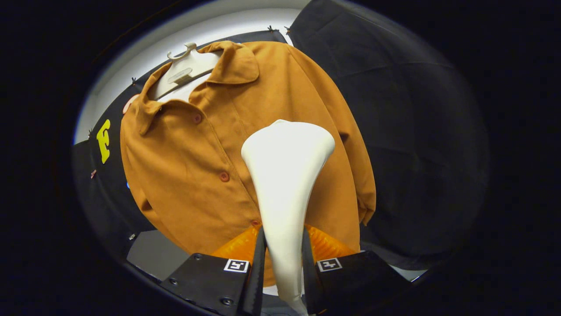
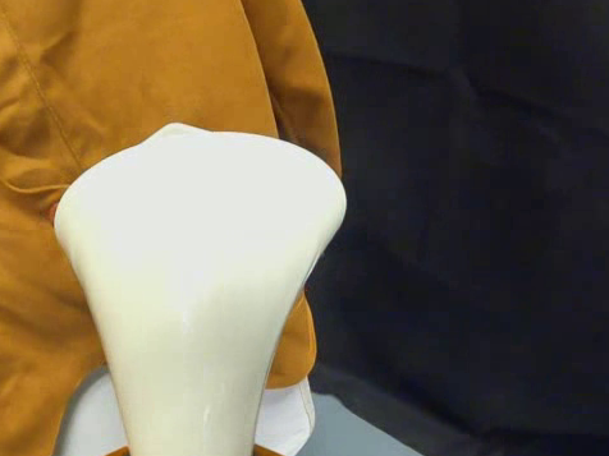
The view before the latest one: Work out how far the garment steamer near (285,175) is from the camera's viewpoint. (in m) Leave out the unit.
0.122
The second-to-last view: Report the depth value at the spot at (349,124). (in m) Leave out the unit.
0.206
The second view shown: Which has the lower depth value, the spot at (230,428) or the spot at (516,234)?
spot at (230,428)
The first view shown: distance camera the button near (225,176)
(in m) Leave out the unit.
0.196
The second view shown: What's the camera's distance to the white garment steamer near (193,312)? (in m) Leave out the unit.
0.113
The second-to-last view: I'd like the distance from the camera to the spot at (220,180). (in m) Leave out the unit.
0.197
